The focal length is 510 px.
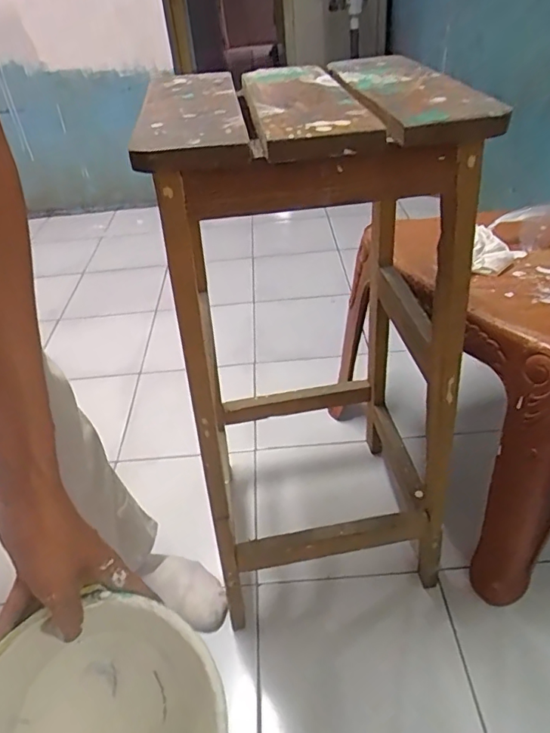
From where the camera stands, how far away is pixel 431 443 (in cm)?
66.2

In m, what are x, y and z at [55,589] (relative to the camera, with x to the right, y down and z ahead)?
(-0.149, 0.151, 0.348)

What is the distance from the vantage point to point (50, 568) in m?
0.347

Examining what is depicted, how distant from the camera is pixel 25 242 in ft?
1.196

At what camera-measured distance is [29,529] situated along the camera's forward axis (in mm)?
349

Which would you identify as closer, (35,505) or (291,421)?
(35,505)

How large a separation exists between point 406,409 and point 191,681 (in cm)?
72.9

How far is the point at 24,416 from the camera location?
353mm

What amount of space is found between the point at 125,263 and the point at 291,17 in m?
1.303

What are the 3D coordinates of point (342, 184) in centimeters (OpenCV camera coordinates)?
(5.7, -15.4, 43.3)

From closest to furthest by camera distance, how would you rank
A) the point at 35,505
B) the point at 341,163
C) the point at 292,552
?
the point at 35,505, the point at 341,163, the point at 292,552

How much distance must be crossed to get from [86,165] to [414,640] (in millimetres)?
2021

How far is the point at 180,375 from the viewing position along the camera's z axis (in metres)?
1.310

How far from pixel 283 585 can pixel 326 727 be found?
0.685ft

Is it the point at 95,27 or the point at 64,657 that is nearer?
the point at 64,657

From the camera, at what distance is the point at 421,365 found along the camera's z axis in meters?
0.631

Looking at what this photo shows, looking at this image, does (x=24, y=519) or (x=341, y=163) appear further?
(x=341, y=163)

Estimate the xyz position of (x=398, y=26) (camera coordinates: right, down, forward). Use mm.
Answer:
(477, -1313, 1976)

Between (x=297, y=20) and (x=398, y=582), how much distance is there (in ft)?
7.577

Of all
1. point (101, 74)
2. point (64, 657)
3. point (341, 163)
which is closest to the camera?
point (341, 163)

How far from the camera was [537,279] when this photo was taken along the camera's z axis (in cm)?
84.5

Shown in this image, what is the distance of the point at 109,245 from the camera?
1967 millimetres

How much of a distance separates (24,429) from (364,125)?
330 millimetres
